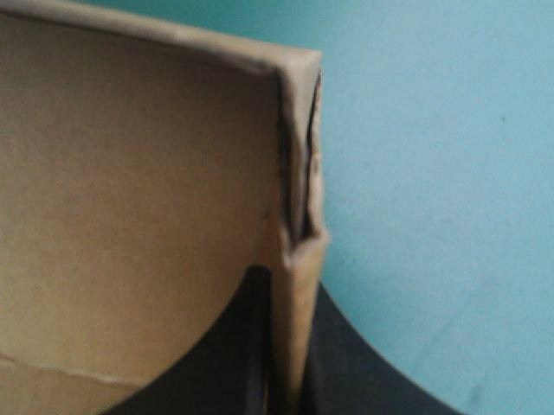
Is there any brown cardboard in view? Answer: Yes, there is.
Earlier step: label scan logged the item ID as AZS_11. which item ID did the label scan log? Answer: AZS_11
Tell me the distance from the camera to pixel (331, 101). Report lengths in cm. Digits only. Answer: 23.7
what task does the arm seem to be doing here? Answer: Likely gripping or handling a cardboard box
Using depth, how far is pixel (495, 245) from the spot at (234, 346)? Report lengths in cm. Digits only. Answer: 18.7
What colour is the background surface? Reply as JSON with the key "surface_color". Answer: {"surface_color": "teal"}
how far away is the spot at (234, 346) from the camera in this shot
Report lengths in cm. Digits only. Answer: 7.9
